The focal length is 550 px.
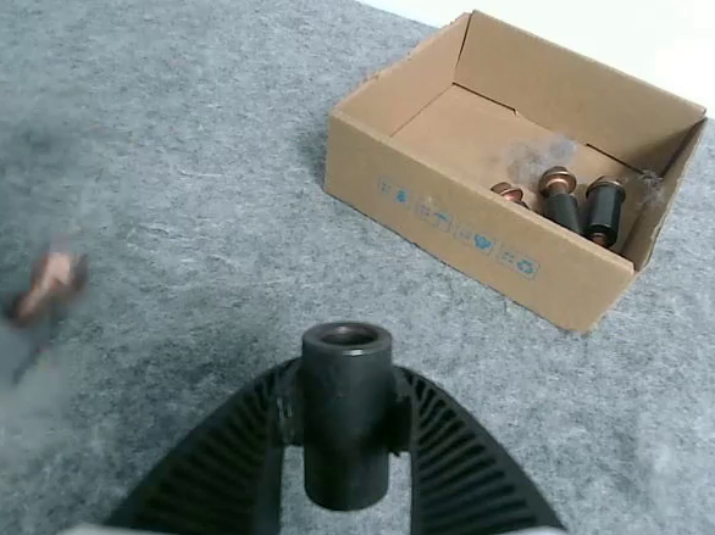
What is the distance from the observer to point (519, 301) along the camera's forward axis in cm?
26.0

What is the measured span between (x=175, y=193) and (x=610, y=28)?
326 millimetres

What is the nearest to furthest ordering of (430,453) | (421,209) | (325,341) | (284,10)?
(430,453)
(325,341)
(421,209)
(284,10)

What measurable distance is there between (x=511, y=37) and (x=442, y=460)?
1.017 feet

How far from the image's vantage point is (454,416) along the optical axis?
10.7cm

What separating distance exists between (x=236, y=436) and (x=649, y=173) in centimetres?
32.4

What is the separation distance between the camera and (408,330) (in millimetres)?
243

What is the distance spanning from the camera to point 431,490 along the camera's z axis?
0.291 feet

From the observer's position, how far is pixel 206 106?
33.1 cm

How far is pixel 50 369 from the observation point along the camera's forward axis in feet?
0.704

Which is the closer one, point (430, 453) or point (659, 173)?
point (430, 453)

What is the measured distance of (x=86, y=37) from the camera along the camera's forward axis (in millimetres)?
363

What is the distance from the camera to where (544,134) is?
35.5 cm

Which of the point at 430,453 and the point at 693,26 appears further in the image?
the point at 693,26

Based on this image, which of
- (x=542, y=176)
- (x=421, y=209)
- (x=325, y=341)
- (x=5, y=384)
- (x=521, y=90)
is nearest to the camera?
(x=325, y=341)

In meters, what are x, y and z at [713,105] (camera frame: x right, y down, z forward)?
(0.264, -0.120, 0.401)

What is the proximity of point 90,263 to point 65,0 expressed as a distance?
0.811 feet

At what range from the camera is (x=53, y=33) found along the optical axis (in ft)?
1.184

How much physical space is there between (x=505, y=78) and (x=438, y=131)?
0.196 ft

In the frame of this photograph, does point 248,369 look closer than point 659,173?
Yes

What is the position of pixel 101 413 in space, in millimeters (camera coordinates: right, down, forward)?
(-93, 54, 205)

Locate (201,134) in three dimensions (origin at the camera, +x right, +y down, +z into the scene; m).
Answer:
(-0.087, -0.075, 0.314)

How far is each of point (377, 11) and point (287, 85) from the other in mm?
133
